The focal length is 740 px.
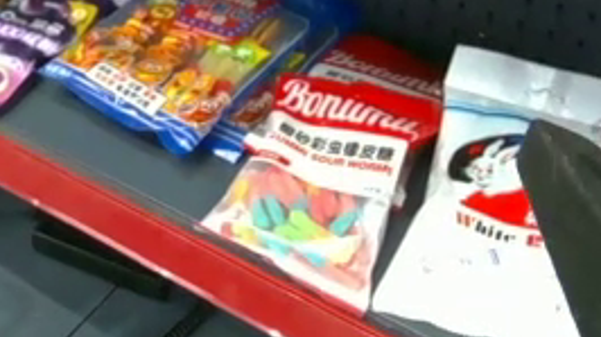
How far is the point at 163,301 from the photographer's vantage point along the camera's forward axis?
3.201 feet

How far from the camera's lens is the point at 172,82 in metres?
0.596

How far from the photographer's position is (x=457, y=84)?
0.584 meters

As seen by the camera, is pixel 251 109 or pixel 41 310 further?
pixel 41 310

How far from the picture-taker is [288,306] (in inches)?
20.16

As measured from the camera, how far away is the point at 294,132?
56.1 cm

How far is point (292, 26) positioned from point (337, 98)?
122mm

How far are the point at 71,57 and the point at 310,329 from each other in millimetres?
303

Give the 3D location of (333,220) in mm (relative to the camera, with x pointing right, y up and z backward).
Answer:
(21, -36, -522)

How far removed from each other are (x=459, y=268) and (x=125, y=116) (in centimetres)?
26.9

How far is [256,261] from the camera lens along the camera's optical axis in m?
0.516

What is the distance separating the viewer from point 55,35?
66.5 cm

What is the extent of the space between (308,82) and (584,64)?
9.22 inches

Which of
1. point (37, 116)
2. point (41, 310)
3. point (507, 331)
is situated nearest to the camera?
point (507, 331)

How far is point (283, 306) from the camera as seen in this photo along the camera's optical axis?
513mm

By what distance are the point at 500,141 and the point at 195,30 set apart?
269 millimetres

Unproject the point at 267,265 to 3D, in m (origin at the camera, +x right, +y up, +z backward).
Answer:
(-0.023, -0.067, -0.511)

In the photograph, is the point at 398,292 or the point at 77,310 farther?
the point at 77,310

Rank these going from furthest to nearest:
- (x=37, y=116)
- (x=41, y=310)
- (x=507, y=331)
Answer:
(x=41, y=310) > (x=37, y=116) > (x=507, y=331)

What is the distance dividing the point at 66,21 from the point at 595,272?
0.644 meters

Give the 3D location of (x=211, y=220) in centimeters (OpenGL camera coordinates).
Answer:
(-6.4, -3.8, -52.9)

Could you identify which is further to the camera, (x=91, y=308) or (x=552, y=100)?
(x=91, y=308)

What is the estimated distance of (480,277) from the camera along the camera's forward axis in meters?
0.502
